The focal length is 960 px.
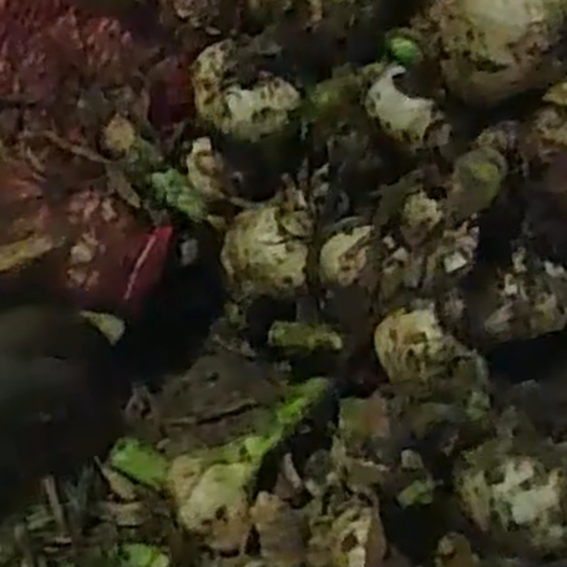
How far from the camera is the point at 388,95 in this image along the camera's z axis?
0.403 m

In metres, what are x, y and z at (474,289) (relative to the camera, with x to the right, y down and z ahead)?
(0.071, 0.002, 0.358)

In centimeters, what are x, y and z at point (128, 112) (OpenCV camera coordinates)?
(-7.9, -8.8, 49.3)

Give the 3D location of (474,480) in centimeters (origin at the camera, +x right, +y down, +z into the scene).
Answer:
(7.6, 7.8, 38.5)

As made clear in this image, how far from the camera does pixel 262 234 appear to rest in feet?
1.606

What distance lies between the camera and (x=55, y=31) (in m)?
0.476

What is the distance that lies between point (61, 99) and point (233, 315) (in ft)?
0.536

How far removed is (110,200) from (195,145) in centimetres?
5.5

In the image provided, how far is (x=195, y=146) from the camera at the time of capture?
0.509 metres

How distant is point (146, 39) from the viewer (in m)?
0.482

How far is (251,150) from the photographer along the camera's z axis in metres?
0.549

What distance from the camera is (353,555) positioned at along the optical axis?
0.481 m

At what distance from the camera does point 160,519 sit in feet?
1.666

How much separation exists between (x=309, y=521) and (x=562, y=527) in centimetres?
17.7

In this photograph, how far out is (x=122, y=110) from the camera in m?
0.493

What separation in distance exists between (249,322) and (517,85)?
0.283 metres

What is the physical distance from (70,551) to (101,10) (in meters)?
0.270
